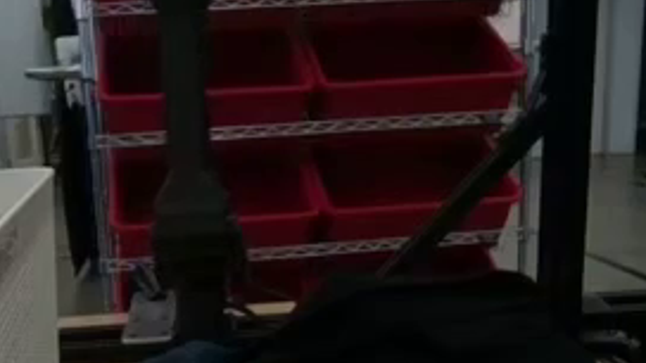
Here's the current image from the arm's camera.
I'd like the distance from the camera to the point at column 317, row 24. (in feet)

7.4 feet.

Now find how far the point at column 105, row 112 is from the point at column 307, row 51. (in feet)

1.9 feet.

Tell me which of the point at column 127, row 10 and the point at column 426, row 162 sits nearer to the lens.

The point at column 127, row 10.

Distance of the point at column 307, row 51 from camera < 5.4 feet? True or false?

False.

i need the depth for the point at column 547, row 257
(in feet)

2.6 feet.

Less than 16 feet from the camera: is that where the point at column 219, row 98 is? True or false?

True.

